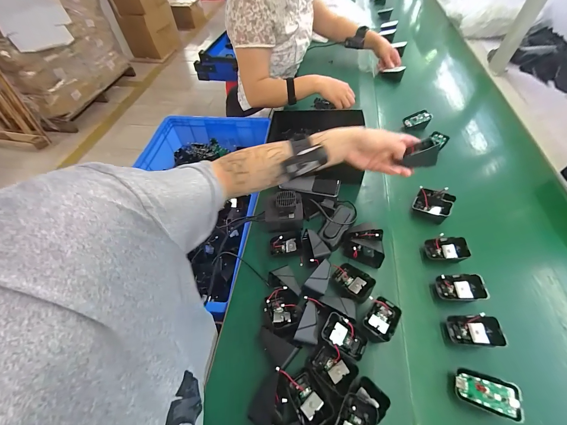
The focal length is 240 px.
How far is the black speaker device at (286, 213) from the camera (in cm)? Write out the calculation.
Edge pixels: (283, 190), (283, 232)
Actual size ≈ 8.7 cm
Apparent size = 232 - 190 = 42 px
Depth = focal length * actual size / apparent size = 240 * 8.7 / 42 = 49.7 cm
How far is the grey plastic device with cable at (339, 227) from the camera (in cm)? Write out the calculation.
Edge pixels: (350, 205), (326, 244)
Actual size ≈ 9.4 cm
Apparent size = sqrt((350 - 326)^2 + (244 - 205)^2) = 46 px
Depth = focal length * actual size / apparent size = 240 * 9.4 / 46 = 49.0 cm
